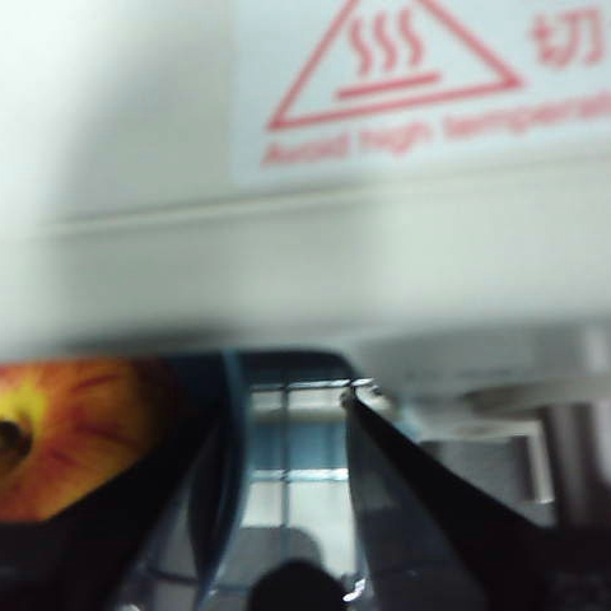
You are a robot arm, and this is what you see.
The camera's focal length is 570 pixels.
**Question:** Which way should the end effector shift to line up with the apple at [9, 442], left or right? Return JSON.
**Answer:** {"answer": "left"}

